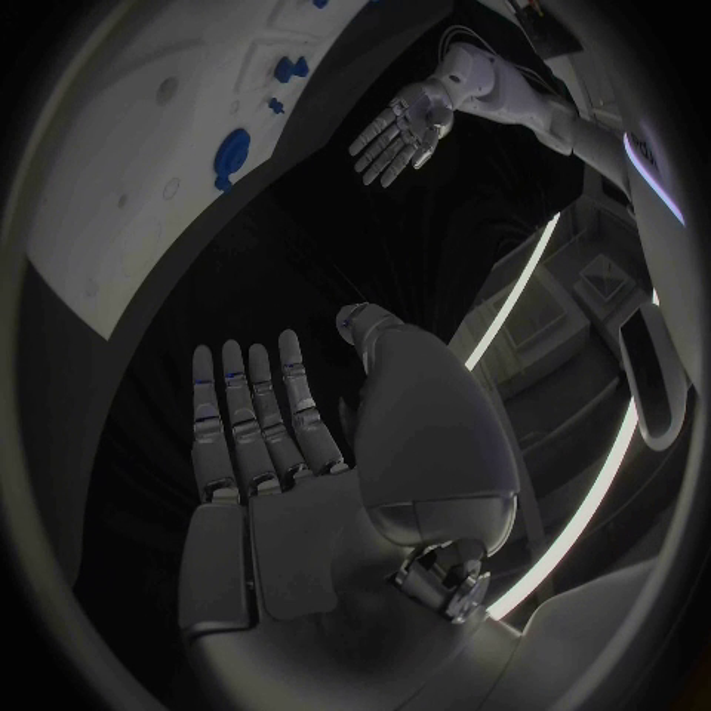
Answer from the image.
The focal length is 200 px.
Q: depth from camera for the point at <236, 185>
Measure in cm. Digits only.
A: 31.3
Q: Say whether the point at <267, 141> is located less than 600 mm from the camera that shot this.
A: Yes
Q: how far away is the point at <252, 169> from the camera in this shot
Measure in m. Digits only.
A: 0.327
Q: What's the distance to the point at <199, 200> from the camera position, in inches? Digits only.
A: 9.0
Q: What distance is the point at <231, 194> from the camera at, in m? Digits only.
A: 0.323
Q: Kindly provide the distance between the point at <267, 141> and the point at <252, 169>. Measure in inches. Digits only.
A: 2.5
